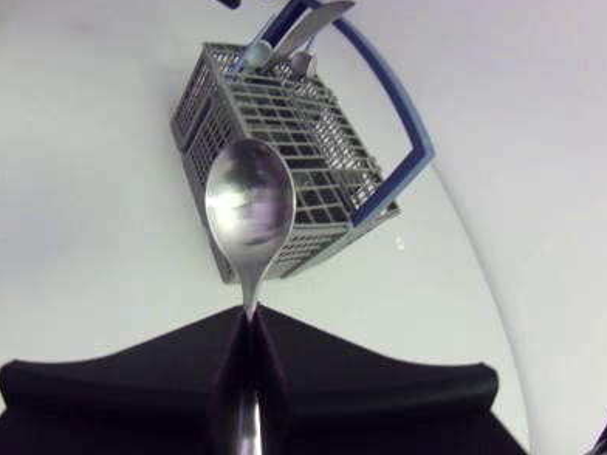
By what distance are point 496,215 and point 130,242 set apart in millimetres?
677

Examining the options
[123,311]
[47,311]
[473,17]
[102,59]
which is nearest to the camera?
[47,311]

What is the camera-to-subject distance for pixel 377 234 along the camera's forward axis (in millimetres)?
508

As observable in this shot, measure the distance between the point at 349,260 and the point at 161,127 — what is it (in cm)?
28.2

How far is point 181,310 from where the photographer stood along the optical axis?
291mm

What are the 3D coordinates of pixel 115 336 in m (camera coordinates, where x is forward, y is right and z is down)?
(0.245, -0.149, 0.090)

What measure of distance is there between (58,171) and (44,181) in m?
0.019

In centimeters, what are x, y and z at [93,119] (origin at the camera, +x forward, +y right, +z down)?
(32.7, -22.9, -12.0)

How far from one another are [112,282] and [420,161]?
26.2 centimetres

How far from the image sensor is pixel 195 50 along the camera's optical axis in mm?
491

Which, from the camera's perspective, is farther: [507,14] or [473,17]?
[473,17]

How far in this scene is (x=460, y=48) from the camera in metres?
0.679

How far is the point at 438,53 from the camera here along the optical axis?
2.384 ft

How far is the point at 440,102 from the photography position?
0.745 metres

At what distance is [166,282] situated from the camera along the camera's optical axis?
0.295 m

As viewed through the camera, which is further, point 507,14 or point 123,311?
point 507,14

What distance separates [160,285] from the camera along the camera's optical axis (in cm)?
29.0

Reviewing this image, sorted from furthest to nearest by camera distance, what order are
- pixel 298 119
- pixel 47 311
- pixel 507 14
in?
pixel 507 14
pixel 298 119
pixel 47 311

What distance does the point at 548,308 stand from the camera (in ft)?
1.856

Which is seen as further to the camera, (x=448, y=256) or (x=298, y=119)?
(x=448, y=256)

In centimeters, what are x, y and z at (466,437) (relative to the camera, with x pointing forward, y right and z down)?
(3.7, 2.3, 2.7)

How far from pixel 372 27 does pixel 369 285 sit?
77.3 cm

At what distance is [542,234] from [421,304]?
329 mm
